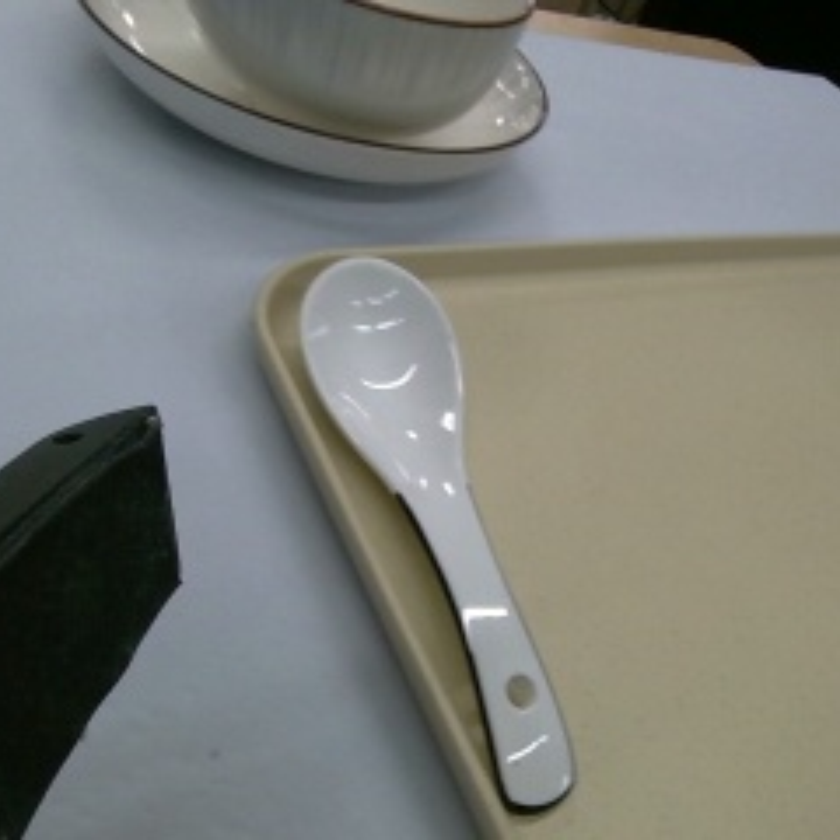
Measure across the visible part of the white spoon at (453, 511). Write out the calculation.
Real size ≈ 13.2 cm
Edge pixels: (340, 265), (572, 770)
Size in the image = √((572 - 340)² + (770 - 265)²) = 556 px
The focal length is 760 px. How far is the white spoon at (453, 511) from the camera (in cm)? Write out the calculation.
Depth = focal length · real size / size in the image = 760 · 13.2 / 556 = 18.0 cm
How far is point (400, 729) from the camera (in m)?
0.150
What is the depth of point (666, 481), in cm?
22.2
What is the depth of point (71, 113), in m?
0.253
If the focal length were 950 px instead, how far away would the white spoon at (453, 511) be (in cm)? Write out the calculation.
Depth = focal length · real size / size in the image = 950 · 13.2 / 556 = 22.6 cm
